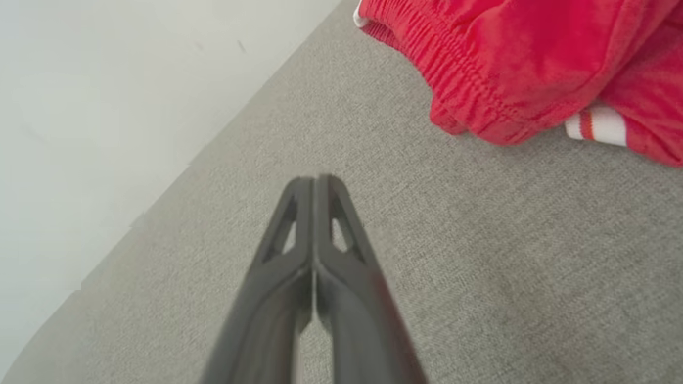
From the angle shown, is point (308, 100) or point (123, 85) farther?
point (123, 85)

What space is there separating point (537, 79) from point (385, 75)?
166mm

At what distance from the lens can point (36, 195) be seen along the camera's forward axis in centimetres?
64.0

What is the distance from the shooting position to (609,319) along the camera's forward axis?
149 mm

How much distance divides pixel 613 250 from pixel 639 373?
0.039m

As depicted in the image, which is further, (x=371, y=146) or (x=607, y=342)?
(x=371, y=146)

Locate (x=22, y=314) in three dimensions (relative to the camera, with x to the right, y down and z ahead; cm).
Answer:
(-51.7, 19.9, 75.9)

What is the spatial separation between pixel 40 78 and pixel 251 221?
15.64 inches

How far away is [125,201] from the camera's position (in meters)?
0.668

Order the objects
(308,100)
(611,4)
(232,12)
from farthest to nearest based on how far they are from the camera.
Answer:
(232,12)
(308,100)
(611,4)

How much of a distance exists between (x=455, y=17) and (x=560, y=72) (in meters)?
0.052

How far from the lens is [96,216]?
0.676 meters

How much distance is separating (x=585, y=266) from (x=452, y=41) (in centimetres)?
9.4

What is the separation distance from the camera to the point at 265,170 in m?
0.373

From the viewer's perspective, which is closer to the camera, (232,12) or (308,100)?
(308,100)

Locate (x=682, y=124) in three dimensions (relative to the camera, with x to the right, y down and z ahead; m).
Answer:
(0.105, -0.021, 0.147)

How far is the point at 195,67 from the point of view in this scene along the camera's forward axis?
1.885 ft

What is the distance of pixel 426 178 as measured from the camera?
23.2cm

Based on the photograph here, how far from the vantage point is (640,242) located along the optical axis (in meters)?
0.153

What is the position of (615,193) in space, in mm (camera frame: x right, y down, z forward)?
(94, 0, 165)

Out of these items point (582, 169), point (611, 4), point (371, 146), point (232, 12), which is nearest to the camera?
point (611, 4)

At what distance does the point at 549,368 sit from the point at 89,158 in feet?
2.045

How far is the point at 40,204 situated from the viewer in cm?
65.0
